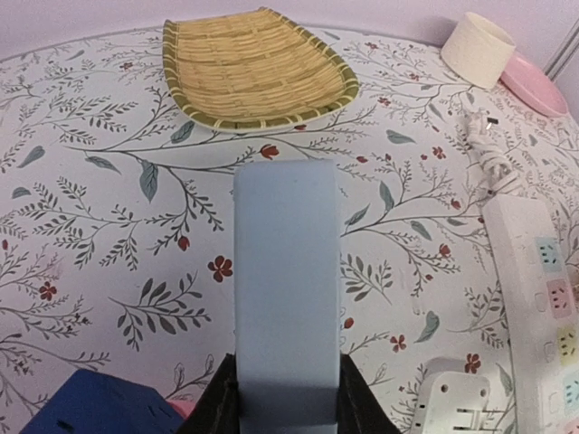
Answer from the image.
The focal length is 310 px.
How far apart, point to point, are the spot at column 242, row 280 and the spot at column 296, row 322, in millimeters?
17 mm
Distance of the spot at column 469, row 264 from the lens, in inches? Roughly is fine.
9 in
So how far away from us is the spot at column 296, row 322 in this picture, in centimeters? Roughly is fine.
7 cm
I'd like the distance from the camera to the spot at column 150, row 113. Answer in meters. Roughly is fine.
0.25 m
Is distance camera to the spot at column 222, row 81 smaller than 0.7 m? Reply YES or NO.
YES
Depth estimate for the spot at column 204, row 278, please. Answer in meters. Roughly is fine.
0.19 m
